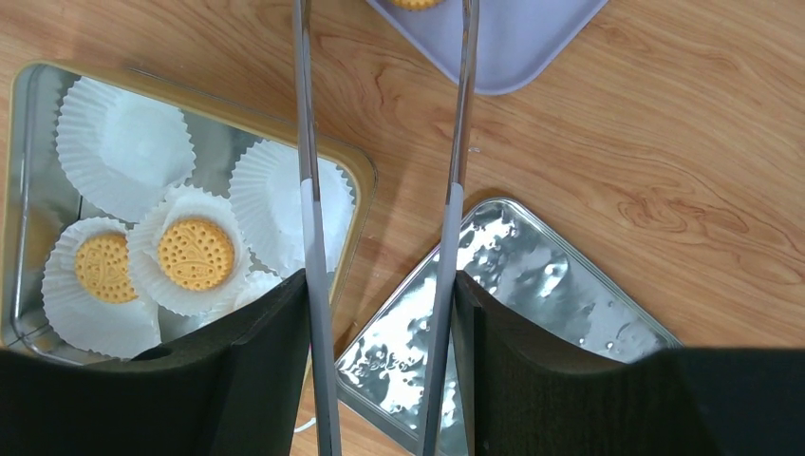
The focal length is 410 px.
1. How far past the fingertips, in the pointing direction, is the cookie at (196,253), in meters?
0.074 meters in the pointing direction.
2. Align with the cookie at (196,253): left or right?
For the cookie at (196,253), it's left.
